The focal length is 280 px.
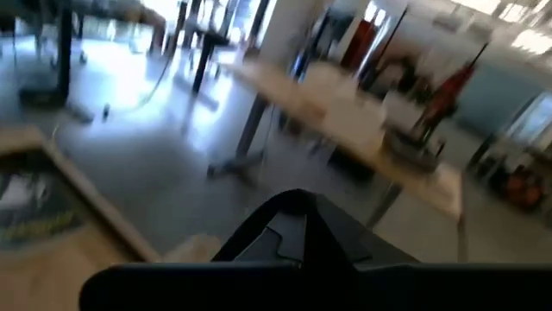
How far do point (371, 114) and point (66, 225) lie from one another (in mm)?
1465

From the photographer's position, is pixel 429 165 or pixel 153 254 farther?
pixel 429 165

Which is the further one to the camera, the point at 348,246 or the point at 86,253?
the point at 86,253

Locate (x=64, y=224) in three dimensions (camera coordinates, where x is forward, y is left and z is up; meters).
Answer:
(0.560, 0.438, -0.135)

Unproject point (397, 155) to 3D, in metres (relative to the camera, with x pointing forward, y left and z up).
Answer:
(1.684, -0.708, 0.009)

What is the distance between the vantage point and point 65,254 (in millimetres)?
528

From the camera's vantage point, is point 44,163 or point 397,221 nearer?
point 44,163

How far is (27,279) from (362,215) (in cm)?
281.8

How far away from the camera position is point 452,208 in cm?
152.4

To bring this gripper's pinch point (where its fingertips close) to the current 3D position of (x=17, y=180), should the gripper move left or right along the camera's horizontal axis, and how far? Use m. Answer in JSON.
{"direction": "left", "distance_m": 0.575}

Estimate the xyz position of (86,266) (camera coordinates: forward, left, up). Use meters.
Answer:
(0.526, 0.369, -0.208)

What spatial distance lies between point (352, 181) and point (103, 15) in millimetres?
2931

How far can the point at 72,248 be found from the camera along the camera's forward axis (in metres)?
0.542

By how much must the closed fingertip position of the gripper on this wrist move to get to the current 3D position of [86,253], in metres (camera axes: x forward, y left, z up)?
(0.436, 0.392, -0.171)

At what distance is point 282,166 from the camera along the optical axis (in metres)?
3.065

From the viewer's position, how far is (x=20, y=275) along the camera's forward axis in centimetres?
47.3

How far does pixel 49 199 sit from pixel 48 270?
16.8 centimetres

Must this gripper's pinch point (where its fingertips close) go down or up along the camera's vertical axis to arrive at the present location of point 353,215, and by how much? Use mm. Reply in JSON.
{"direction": "down", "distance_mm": 577}

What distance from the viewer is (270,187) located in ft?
8.671

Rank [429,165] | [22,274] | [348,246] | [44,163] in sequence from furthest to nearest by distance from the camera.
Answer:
[429,165] > [44,163] > [22,274] > [348,246]

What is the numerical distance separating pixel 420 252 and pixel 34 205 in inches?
118.79

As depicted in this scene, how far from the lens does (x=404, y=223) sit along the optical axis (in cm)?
310.7

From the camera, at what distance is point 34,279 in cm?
47.5

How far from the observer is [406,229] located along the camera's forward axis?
9.932 feet

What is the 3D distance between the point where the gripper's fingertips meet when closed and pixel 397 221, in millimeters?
3310

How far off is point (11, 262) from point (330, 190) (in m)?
2.801

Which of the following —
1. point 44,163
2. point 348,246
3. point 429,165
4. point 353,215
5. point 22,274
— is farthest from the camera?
point 353,215
